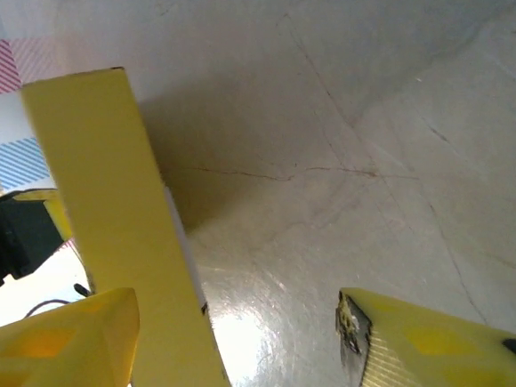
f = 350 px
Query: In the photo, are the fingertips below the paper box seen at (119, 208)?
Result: yes
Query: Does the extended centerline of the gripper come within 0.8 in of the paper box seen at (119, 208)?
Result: no
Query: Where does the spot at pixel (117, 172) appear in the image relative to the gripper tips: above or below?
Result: above
